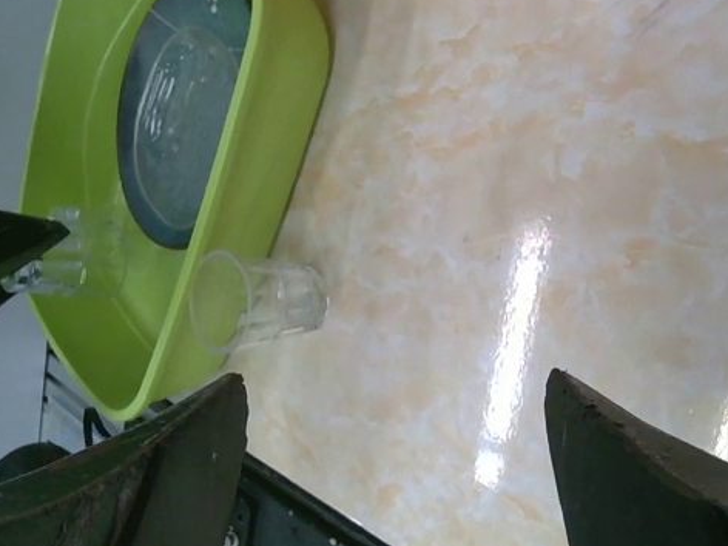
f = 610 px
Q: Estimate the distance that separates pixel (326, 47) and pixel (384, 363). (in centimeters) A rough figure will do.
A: around 21 centimeters
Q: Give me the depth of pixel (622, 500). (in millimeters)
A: around 92 millimeters
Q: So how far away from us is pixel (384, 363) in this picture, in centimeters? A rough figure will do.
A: around 38 centimeters
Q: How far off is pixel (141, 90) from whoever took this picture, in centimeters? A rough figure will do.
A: around 53 centimeters
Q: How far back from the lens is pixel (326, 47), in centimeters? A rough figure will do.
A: around 40 centimeters
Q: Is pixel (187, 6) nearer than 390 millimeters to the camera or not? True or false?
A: false
